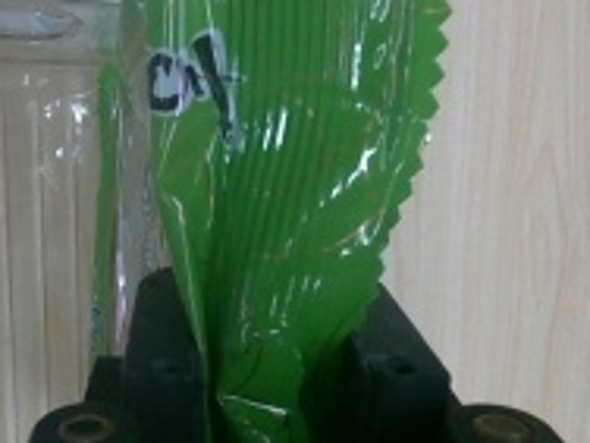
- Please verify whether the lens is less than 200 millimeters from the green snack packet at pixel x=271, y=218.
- yes
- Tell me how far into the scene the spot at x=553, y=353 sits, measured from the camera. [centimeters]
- ~28.8 centimeters
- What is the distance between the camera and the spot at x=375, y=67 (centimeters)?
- ~7.0 centimeters
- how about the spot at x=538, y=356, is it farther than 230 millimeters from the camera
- yes
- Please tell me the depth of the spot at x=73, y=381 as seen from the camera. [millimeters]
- ~208 millimeters
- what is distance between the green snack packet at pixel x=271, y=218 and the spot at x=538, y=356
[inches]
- ~9.5 inches
